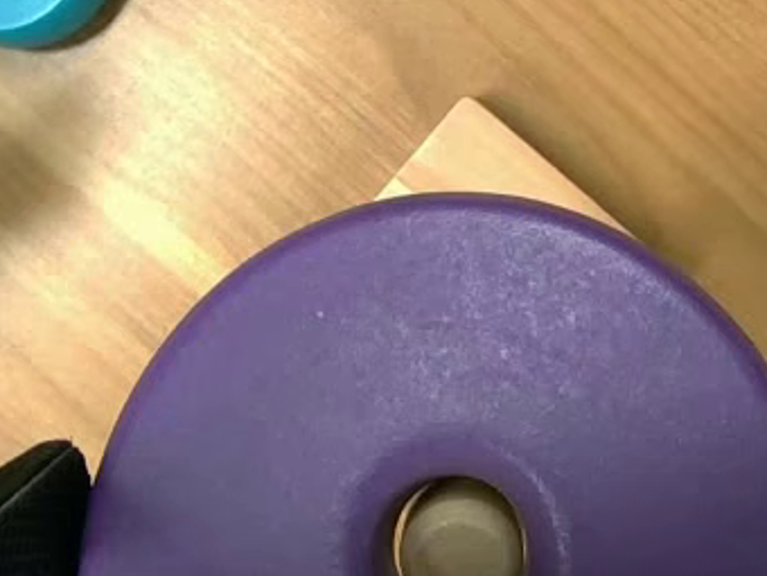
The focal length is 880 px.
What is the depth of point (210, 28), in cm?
28.1
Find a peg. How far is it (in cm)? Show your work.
Location: (459, 550)
Edge pixels: (393, 550), (524, 550)
Size in pixels = 524 - 393 = 131 px
True size ~ 1.3 cm
Depth = focal length * true size / size in pixels = 880 * 1.3 / 131 = 8.7 cm
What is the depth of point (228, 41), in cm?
28.1
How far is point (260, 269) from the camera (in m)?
0.089
